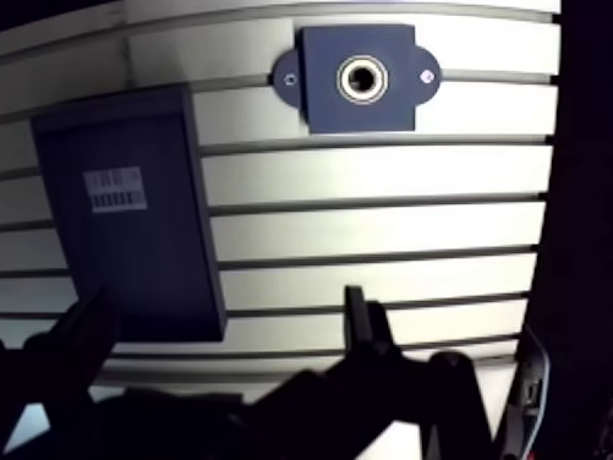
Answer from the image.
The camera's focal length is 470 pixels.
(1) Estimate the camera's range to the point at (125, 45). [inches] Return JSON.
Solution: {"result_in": 12.2}
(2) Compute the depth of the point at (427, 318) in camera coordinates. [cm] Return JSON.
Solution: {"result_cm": 41.5}
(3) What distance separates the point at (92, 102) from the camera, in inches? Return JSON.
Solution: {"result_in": 12.3}
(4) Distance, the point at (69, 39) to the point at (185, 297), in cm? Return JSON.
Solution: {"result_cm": 23.9}
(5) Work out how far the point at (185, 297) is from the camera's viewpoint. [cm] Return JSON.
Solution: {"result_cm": 39.7}
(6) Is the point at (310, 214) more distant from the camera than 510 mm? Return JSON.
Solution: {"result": false}
